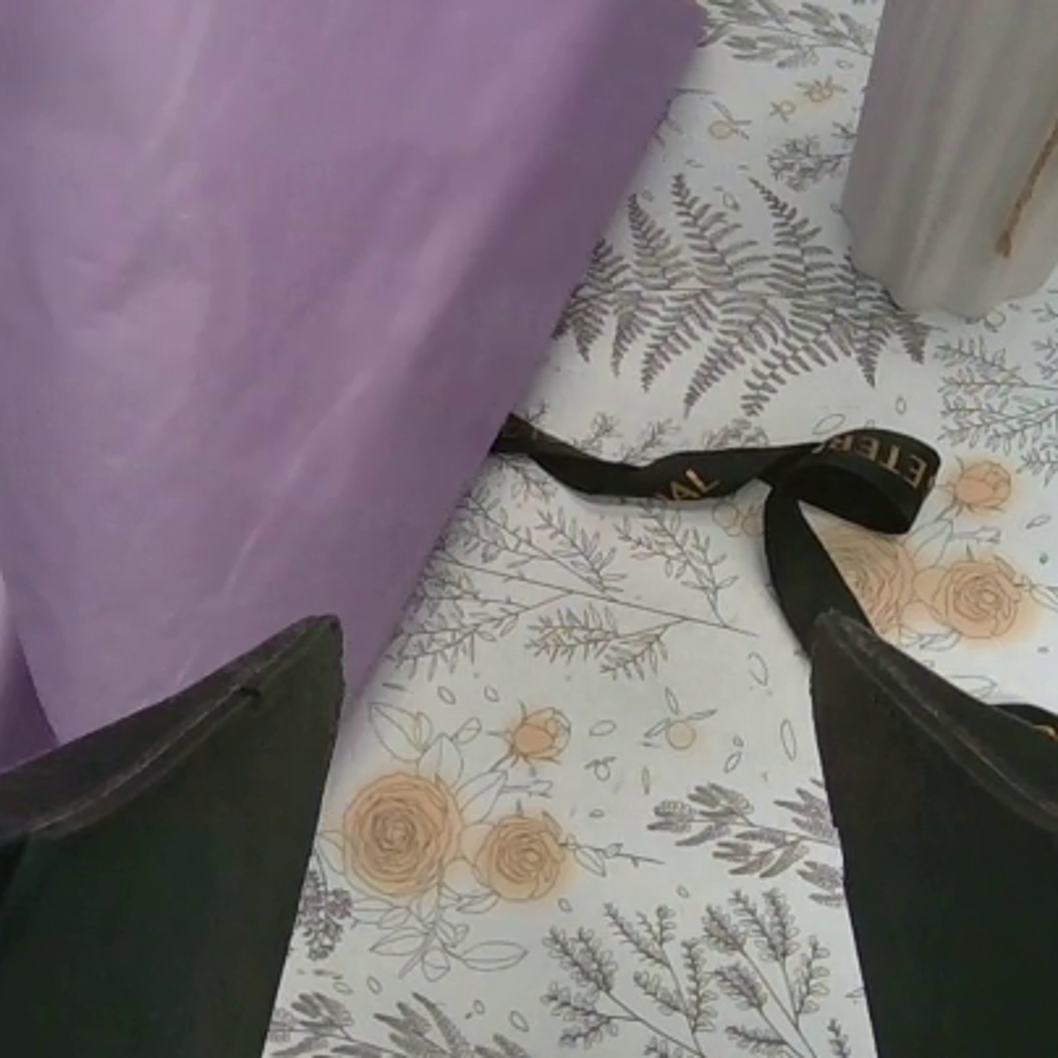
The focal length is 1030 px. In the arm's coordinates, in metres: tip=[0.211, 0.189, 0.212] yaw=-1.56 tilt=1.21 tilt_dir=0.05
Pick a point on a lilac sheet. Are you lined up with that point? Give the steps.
Lilac sheet: pixel (276, 150)
Where the gripper would land if lowered straight down: (657, 768)
Error right in the picture ≈ -0.094 m
Error up in the picture ≈ 0.156 m
Picture right, in the arm's axes = (cos(yaw), sin(yaw)) = (cos(-1.56), sin(-1.56)) = (0.011, -1.000)
Picture up, in the arm's axes = (-sin(yaw), cos(yaw)) = (1.000, 0.011)
Move = error right × picture right + error up × picture up = -0.094 × (0.011, -1.000) + 0.156 × (1.000, 0.011) = (0.155, 0.096) m
Target = tip + move = (0.211, 0.189) + (0.155, 0.096) = (0.366, 0.285) m
Length of the move = √(0.155² + 0.096²) = 0.182 m
Lined up (within 0.02 m)? 0.182 ≥ 0.02, so no
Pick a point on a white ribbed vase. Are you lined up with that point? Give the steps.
White ribbed vase: pixel (985, 32)
Where the gripper would land if lowered straight down: (657, 768)
Error right in the picture ≈ 0.092 m
Error up in the picture ≈ 0.160 m
Picture right, in the arm's axes = (cos(yaw), sin(yaw)) = (cos(-1.56), sin(-1.56)) = (0.011, -1.000)
Picture up, in the arm's axes = (-sin(yaw), cos(yaw)) = (1.000, 0.011)
Move = error right × picture right + error up × picture up = 0.092 × (0.011, -1.000) + 0.160 × (1.000, 0.011) = (0.161, -0.090) m
Target = tip + move = (0.211, 0.189) + (0.161, -0.090) = (0.372, 0.099) m
Length of the move = √(0.161² + (-0.090)²) = 0.184 m
Lined up (within 0.02 m)? 0.184 ≥ 0.02, so no
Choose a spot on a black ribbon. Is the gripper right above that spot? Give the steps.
Black ribbon: pixel (870, 477)
Where the gripper would land if lowered straight down: (657, 768)
Error right in the picture ≈ 0.071 m
Error up in the picture ≈ 0.086 m
Picture right, in the arm's axes = (cos(yaw), sin(yaw)) = (cos(-1.56), sin(-1.56)) = (0.011, -1.000)
Picture up, in the arm's axes = (-sin(yaw), cos(yaw)) = (1.000, 0.011)
Move = error right × picture right + error up × picture up = 0.071 × (0.011, -1.000) + 0.086 × (1.000, 0.011) = (0.087, -0.070) m
Target = tip + move = (0.211, 0.189) + (0.087, -0.070) = (0.298, 0.119) m
Length of the move = √(0.087² + (-0.070)²) = 0.112 m
Lined up (within 0.02 m)? 0.112 ≥ 0.02, so no
